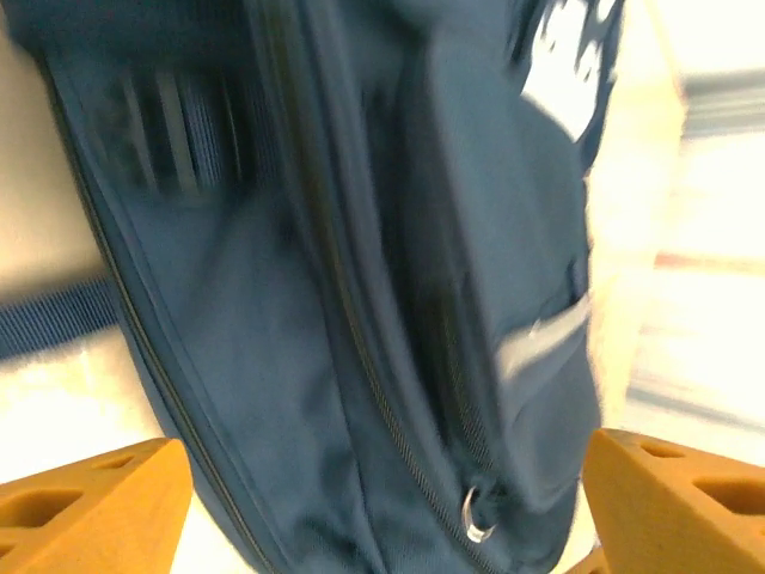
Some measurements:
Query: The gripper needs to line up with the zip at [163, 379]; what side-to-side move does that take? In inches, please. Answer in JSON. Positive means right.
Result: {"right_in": -3.4}
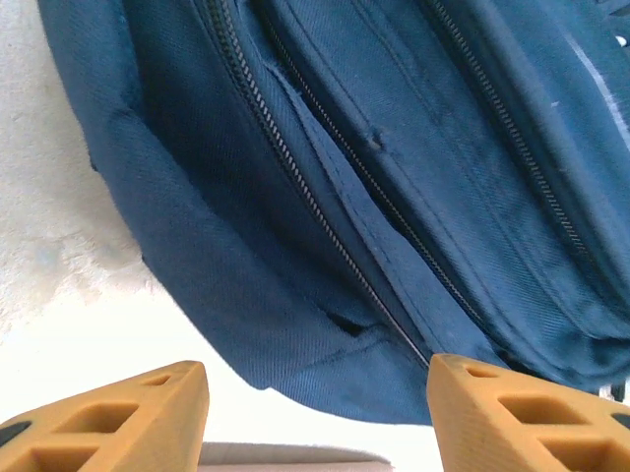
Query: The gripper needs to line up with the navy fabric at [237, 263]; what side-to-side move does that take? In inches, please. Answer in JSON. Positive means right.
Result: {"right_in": -0.9}
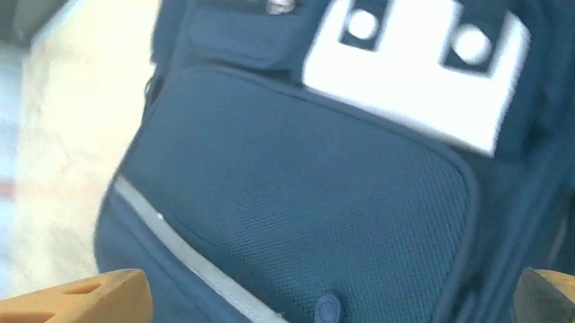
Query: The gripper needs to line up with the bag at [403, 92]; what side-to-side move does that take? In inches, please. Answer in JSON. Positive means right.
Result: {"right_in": 1.4}
